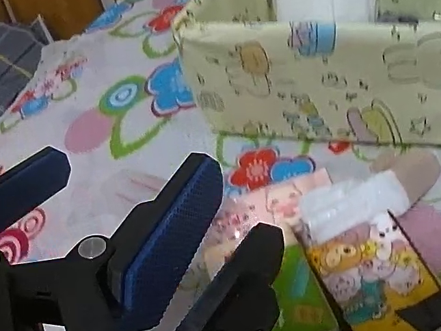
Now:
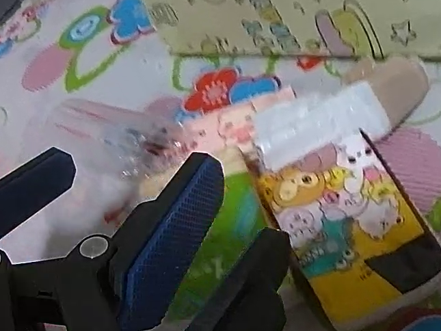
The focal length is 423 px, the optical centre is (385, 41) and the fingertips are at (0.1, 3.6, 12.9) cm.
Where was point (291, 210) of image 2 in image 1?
[336, 274]
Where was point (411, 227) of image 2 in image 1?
[429, 286]
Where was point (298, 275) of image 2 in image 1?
[341, 322]
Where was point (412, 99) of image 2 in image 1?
[427, 182]
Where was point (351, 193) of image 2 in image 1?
[382, 261]
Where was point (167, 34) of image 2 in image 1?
[212, 116]
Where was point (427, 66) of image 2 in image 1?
[439, 153]
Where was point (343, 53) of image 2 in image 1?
[368, 140]
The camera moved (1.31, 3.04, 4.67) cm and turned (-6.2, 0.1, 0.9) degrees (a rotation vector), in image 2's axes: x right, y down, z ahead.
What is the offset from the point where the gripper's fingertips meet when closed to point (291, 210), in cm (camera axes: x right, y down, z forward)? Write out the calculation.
Same point in image 1: (336, 274)
Lens distortion: significant, but it mostly cancels in the depth
Without the rotation = (336, 274) rotated by (6.2, -0.1, -0.9) degrees = (341, 218)
Shift in x = 341 - 291 = 50 px
Pixels from centre = 341 - 385 = -44 px
Depth = (focal length × move right - pixels from centre × move ahead) / shift = (423 × 1.31 - (-44) × 4.67) / 50 = (554.13 - (-205.48)) / 50 = 759.61 / 50 = 15.2 cm
Right of the camera ≈ -3.6 cm
Down from the camera ≈ 6.6 cm
From the fingertips = (right, down, depth) - fingertips = (-3.6, 6.6, 15.2) - (0.1, 3.6, 12.9) = (-3.7, 3.0, 2.3) cm
Between the fingers? no
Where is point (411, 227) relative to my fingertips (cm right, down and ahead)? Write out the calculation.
Same point in image 1: (429, 286)
Lens distortion: too large to triangulate
Depth by eye ≈ 14.5 cm
Right of the camera ≈ 1.0 cm
Down from the camera ≈ 6.9 cm
From the fingertips = (right, down, depth) - fingertips = (1.0, 6.9, 14.5) - (0.1, 3.6, 12.9) = (0.9, 3.3, 1.6) cm
Between the fingers? no
